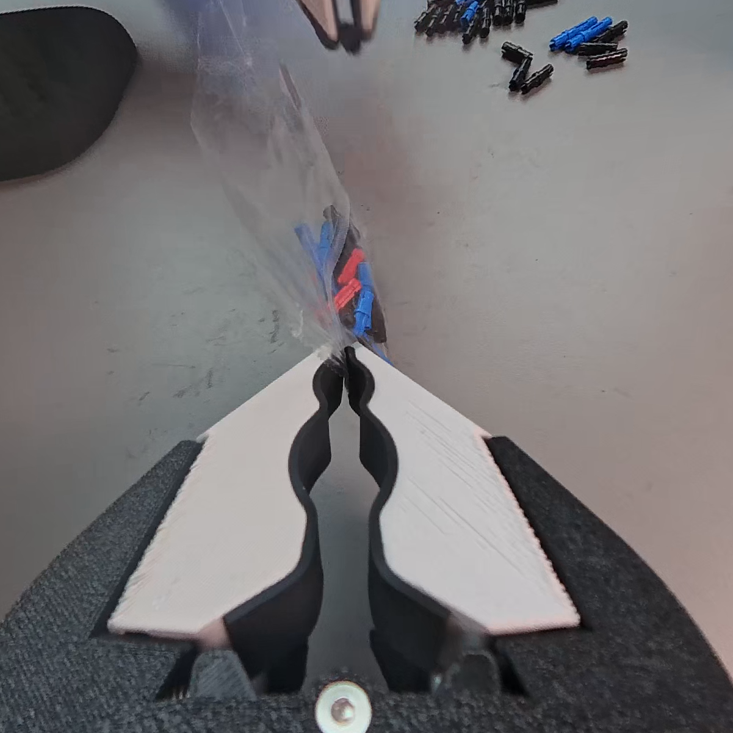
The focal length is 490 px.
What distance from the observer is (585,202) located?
0.205 meters

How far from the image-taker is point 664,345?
0.173m

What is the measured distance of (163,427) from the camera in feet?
0.613

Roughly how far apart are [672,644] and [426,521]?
3.5 cm

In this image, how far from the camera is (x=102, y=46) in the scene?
287mm

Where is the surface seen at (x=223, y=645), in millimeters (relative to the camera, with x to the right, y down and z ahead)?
(-19, 36, 60)

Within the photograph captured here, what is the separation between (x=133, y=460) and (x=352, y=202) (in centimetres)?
14.3

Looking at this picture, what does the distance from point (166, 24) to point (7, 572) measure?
32.2 centimetres

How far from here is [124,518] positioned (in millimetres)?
76

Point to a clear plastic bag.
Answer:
(270, 164)

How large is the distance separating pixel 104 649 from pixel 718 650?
0.498ft

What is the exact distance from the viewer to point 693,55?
23.3 centimetres

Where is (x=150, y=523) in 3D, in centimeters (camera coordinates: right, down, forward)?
(-3.5, 2.5, 7.5)

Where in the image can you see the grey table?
(651, 316)

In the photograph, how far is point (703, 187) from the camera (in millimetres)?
200

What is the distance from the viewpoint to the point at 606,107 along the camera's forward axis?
8.95 inches
